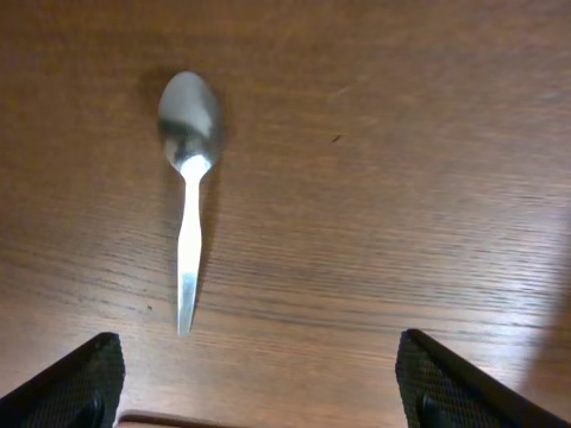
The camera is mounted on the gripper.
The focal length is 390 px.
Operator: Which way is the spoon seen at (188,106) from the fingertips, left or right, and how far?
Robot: 2.9 centimeters left
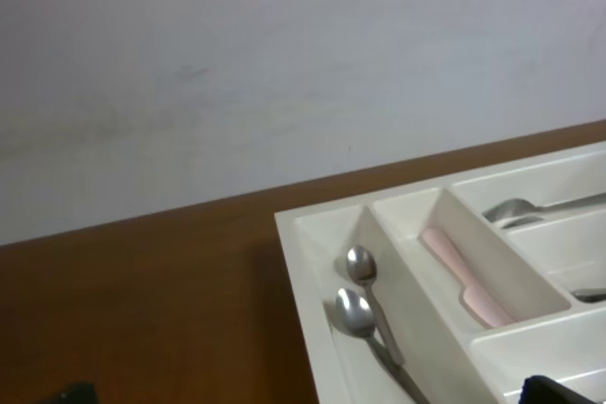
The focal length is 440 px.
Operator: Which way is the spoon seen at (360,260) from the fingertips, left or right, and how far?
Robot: 4.4 centimeters right
